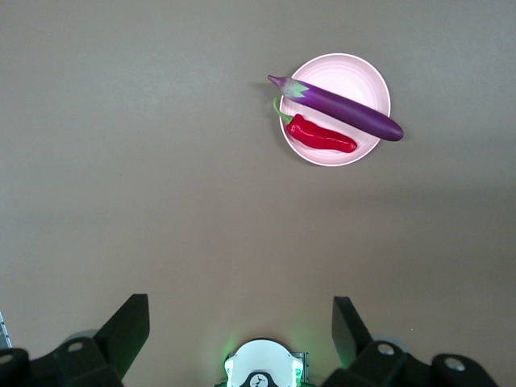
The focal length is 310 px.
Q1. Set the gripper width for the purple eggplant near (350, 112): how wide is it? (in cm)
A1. 3.7

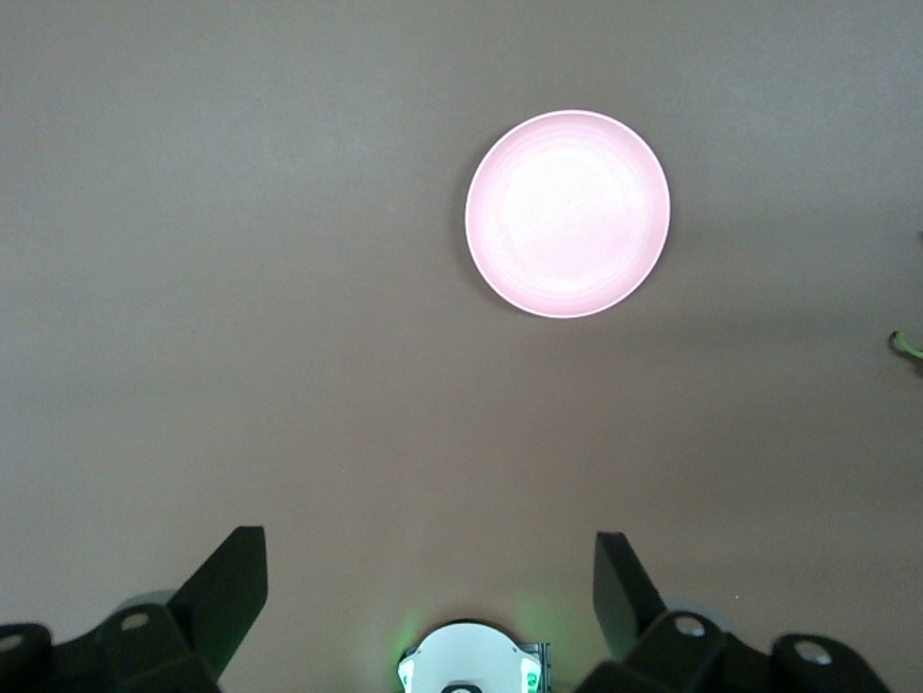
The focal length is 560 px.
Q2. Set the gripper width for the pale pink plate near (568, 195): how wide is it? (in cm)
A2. 19.8

